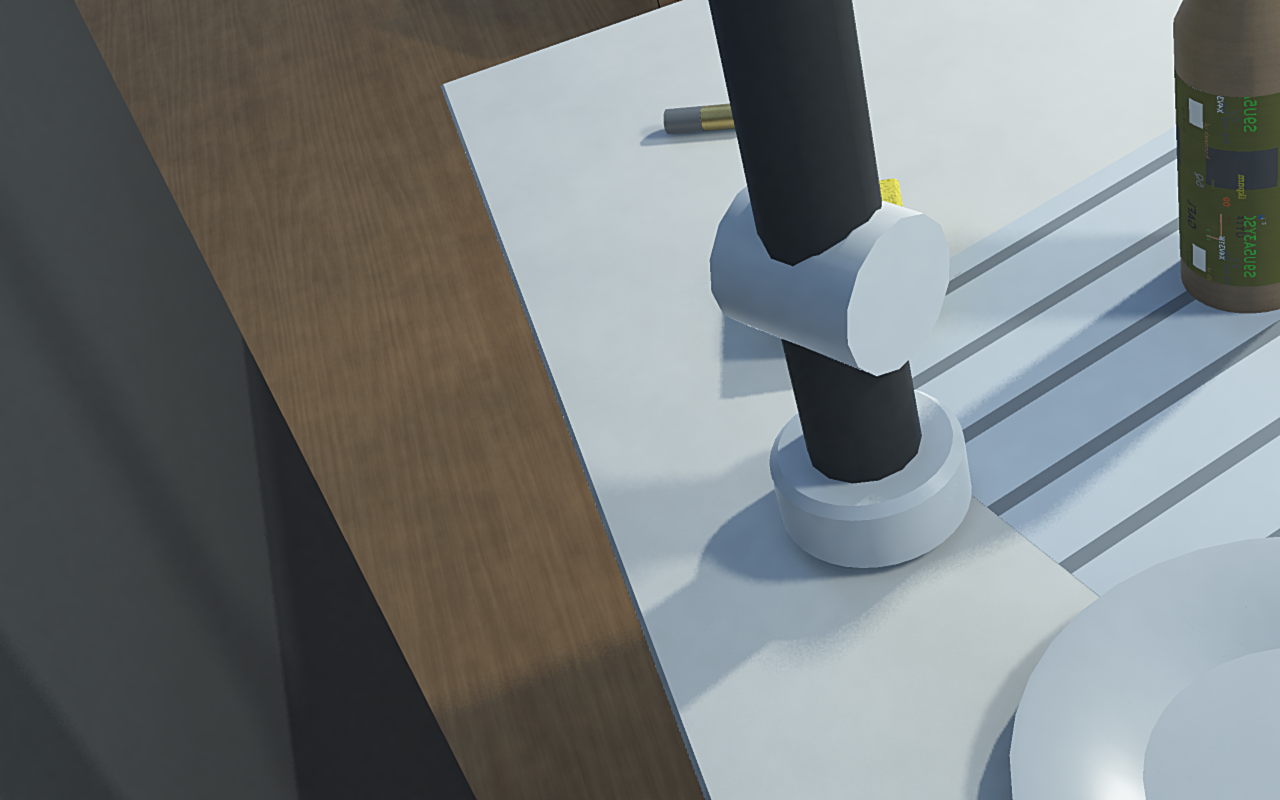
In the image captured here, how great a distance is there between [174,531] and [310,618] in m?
0.262

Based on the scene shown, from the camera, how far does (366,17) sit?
9.257 feet

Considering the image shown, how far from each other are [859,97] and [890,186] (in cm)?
25.3

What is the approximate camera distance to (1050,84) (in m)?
0.888

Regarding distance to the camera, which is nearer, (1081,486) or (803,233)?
(803,233)

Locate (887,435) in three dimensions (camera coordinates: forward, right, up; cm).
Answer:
(63.0, 9.5, -1.4)

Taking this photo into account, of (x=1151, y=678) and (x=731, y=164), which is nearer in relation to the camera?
(x=1151, y=678)

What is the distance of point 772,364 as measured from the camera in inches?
30.17

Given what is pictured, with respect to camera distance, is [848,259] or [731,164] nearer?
[848,259]

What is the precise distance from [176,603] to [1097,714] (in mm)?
392

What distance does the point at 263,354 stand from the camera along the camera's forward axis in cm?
212.7

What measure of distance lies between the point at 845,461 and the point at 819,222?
4.46 inches

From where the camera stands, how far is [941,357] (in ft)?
2.433

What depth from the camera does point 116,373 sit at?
0.760 meters

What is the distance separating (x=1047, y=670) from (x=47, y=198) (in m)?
0.485

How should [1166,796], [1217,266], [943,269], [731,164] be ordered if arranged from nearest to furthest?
[1166,796]
[943,269]
[1217,266]
[731,164]

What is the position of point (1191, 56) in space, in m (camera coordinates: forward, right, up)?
(0.651, 0.219, 0.136)

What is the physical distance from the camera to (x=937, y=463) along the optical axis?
0.642 metres

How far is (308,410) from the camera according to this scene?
2013 millimetres

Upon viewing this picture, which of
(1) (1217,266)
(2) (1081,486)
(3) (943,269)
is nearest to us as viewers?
(3) (943,269)

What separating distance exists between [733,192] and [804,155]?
0.335 meters

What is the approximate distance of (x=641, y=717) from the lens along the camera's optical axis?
1.531 meters

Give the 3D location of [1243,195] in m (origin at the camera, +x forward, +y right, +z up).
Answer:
(0.677, 0.248, 0.084)
